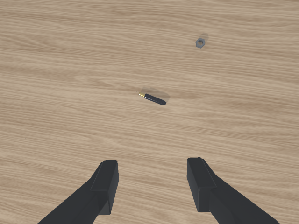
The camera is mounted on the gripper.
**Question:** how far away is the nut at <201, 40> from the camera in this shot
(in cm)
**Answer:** Roughly 28.5 cm

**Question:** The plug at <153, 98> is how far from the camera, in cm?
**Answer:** Roughly 28.4 cm

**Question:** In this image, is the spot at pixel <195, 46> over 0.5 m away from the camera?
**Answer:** No

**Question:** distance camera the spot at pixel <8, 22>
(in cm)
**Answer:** Roughly 32.6 cm

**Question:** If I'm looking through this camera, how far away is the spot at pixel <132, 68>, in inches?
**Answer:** Roughly 11.7 in

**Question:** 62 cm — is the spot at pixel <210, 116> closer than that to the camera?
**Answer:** Yes

